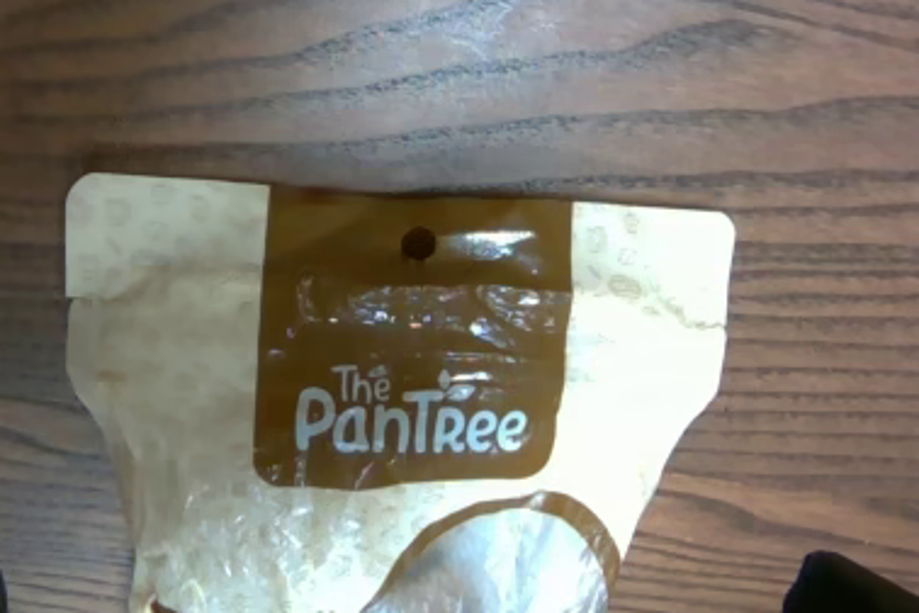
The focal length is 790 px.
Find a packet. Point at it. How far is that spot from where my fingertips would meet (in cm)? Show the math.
Where the fingertips would meet: at (360, 594), depth ≈ 9.5 cm
Packet: at (395, 378), depth ≈ 17.3 cm
Ahead = object depth − fingertip depth = 17.3 − 9.5 = 7.8 cm
Right of the fingertips ≈ 0.7 cm
Down from the fingertips ≈ -2.0 cm
Total distance = √(ahead² + right² + down²) = √(7.8² + 0.7² + (-2.0)²) = 8.1 cm
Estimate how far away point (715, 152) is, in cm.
19.3
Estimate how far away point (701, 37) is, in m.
0.18
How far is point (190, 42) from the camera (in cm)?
17.2
